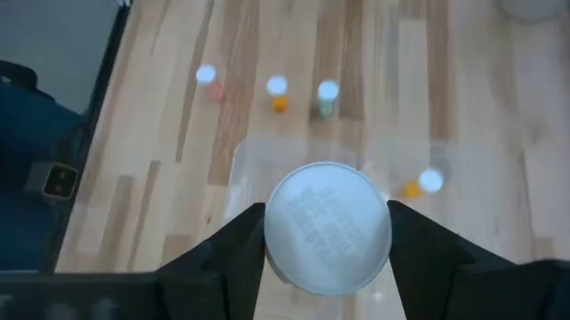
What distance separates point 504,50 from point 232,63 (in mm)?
421

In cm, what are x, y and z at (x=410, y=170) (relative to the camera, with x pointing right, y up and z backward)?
(17.2, -1.2, -39.9)

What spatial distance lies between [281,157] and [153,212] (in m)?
0.194

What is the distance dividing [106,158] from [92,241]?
118mm

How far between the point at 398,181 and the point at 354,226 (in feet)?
1.077

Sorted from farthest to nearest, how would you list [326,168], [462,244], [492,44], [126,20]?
[126,20] > [492,44] > [326,168] > [462,244]

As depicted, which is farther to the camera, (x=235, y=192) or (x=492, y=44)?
(x=492, y=44)

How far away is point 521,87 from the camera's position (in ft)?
1.386

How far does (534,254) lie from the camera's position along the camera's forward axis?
14.35 inches

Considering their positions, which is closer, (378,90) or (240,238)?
(240,238)

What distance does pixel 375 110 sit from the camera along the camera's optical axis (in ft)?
1.389

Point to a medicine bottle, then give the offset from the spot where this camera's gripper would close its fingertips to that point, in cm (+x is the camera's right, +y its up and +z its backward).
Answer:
(329, 226), offset (0.3, -0.3, 1.5)

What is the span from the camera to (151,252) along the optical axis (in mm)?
385

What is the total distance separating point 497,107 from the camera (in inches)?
16.39

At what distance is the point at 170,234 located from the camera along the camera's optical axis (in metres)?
0.389

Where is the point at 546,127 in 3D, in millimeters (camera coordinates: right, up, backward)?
(370, 49, -406)

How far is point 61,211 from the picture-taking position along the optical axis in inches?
15.64

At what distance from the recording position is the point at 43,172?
1.183ft
